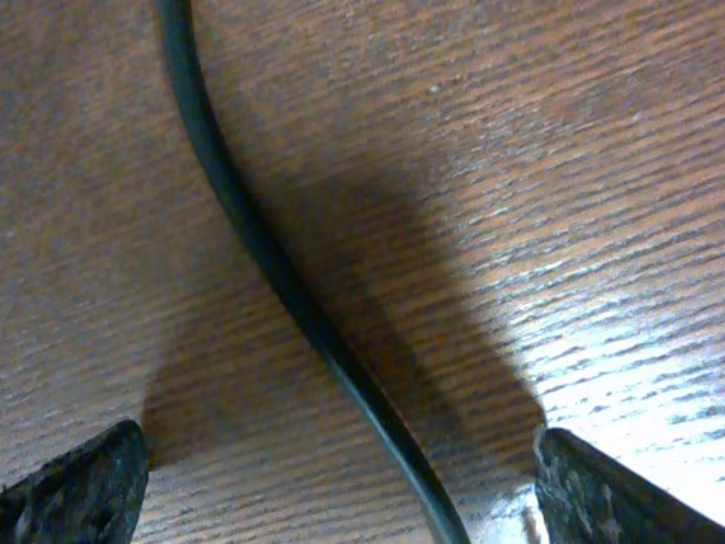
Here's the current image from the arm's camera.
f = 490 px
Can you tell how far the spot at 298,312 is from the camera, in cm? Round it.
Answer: approximately 9 centimetres
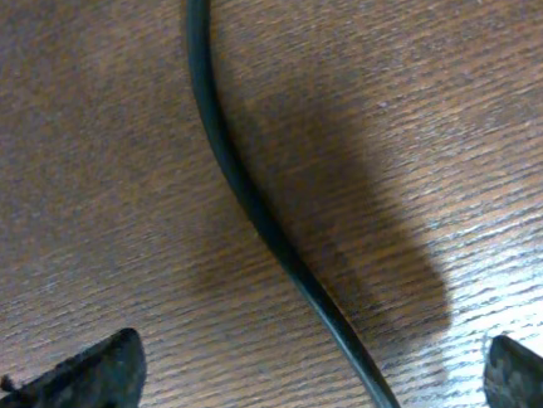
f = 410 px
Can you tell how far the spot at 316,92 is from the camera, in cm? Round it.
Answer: approximately 10 centimetres
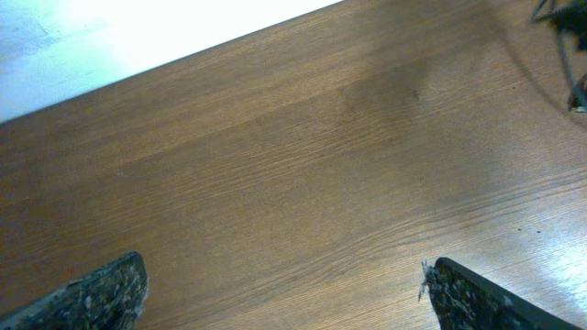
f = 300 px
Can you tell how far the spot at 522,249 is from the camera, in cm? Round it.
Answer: approximately 43 centimetres
